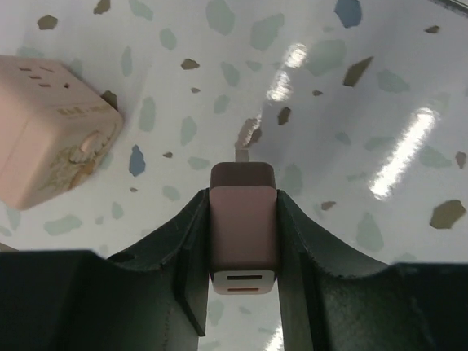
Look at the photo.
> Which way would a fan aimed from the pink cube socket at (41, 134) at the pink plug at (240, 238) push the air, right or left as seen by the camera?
Right
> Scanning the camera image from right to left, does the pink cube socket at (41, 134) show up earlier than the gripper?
No
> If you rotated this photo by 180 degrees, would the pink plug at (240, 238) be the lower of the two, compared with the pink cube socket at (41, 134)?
No
